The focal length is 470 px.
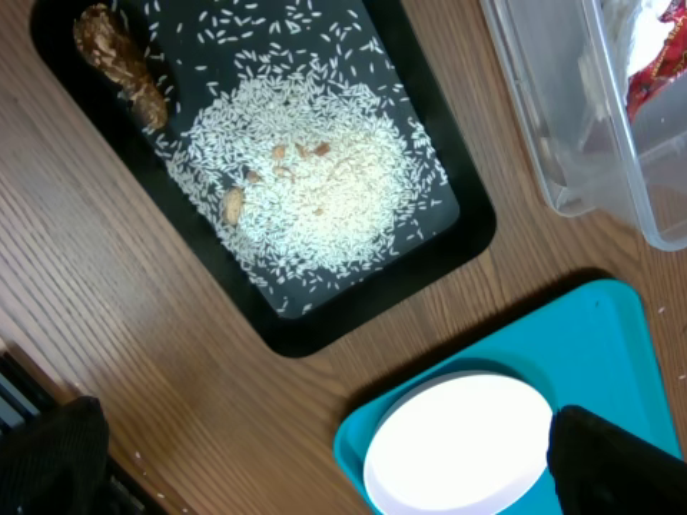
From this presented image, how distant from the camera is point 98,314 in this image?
338 millimetres

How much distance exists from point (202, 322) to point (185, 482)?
0.546 feet

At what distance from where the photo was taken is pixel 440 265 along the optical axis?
1.156 feet

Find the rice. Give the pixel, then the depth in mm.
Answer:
[299,186], 328 mm

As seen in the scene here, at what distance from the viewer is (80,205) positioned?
1.005ft

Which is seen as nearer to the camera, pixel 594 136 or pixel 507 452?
pixel 594 136

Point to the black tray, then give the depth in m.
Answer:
(299, 315), 0.369 m

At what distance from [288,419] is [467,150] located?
269mm

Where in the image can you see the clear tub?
(587, 143)

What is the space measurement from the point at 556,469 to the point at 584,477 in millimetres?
10

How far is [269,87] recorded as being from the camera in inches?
11.78

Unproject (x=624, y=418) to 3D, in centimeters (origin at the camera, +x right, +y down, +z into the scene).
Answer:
(29.2, 16.8, 48.6)

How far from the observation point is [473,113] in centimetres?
33.5

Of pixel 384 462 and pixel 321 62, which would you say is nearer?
pixel 321 62

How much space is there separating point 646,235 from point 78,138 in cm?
35.5

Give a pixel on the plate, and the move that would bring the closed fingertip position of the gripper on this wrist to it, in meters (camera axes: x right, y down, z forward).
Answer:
[458, 444], offset (0.115, 0.147, 0.356)

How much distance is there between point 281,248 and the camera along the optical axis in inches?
13.53

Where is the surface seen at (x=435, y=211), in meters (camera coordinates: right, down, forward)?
(0.070, -0.035, 0.356)

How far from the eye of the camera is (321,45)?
29.6 centimetres

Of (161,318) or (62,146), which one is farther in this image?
(161,318)

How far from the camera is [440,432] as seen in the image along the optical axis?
1.445 feet
